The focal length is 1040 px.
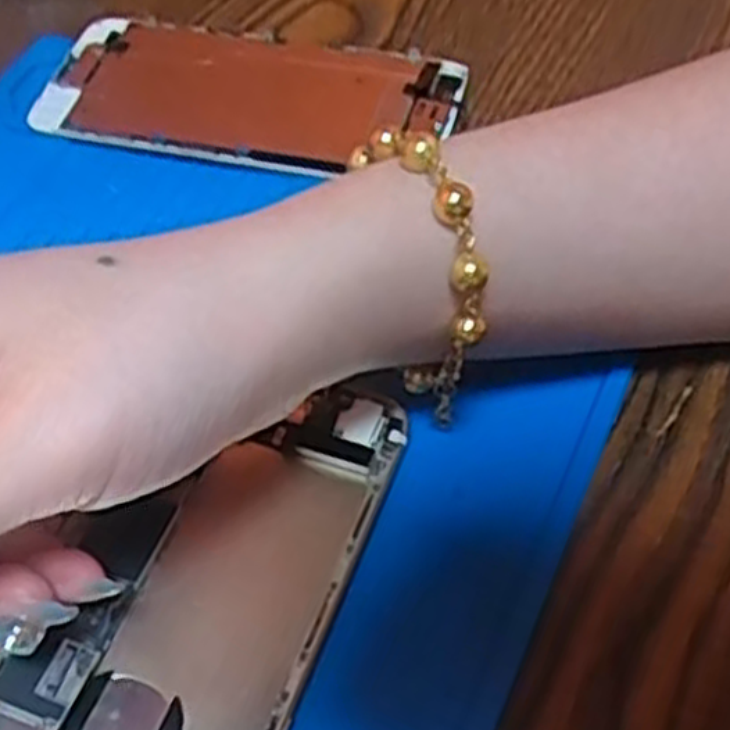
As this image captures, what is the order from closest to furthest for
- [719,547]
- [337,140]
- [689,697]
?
1. [689,697]
2. [719,547]
3. [337,140]

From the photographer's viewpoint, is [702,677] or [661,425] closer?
[702,677]

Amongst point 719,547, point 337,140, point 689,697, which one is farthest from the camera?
point 337,140

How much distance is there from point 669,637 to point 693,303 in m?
0.076

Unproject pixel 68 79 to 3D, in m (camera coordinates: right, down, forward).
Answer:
(-0.100, -0.096, 0.351)

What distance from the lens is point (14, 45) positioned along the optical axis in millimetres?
379

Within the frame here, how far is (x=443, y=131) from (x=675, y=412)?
0.117m

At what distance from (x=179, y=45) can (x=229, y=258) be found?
19.3cm

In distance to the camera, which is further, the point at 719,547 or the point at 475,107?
the point at 475,107

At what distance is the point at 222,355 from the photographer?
187 mm

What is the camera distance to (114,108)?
339mm

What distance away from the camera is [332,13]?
0.383 meters

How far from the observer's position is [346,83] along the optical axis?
0.346 meters

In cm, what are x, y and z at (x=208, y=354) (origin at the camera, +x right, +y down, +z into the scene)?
(-2.8, -0.2, 18.5)

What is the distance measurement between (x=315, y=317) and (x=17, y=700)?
0.102 meters

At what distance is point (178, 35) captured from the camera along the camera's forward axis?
0.364 metres

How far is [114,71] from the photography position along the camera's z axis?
1.156ft

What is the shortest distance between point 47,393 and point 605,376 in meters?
0.151

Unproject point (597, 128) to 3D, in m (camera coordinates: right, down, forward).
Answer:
(0.050, -0.051, 0.235)

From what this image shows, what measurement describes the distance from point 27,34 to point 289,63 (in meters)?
0.105

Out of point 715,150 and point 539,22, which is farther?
point 539,22

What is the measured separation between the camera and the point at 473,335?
0.220 meters

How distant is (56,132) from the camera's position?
33.3 cm
